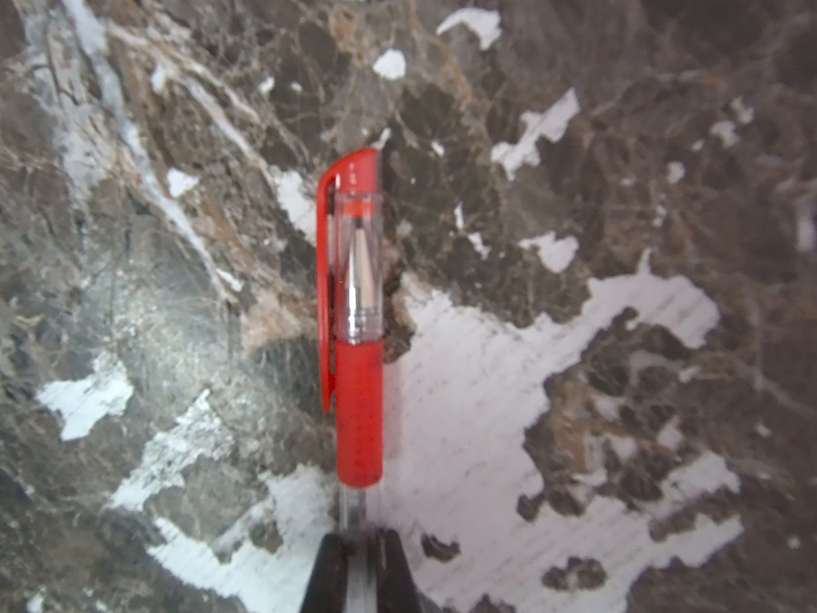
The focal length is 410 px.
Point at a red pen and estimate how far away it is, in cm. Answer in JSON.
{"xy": [348, 218], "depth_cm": 8.5}
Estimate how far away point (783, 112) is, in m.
0.08
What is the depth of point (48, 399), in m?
0.10
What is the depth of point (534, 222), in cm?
8.8
